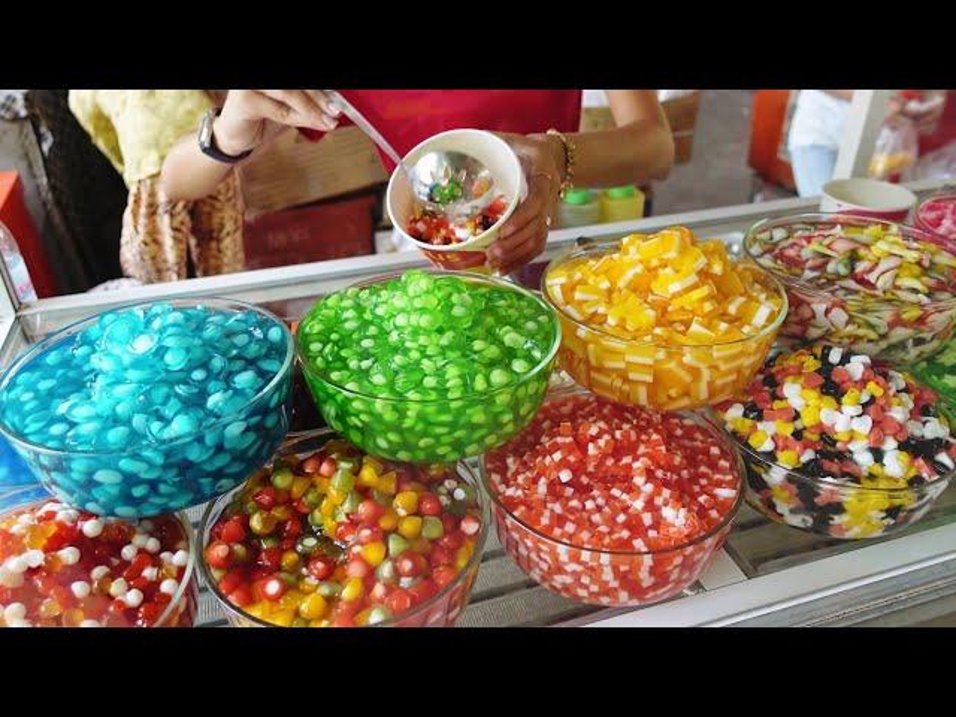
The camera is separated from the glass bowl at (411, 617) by 81 cm.
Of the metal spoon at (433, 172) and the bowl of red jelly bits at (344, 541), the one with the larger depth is the metal spoon.
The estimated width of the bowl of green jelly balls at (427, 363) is 21 cm.
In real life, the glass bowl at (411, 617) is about 23 cm long.
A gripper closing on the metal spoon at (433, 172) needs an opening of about 6 cm.
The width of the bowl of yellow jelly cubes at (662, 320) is 21 cm.
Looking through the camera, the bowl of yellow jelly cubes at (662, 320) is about 94 cm away.
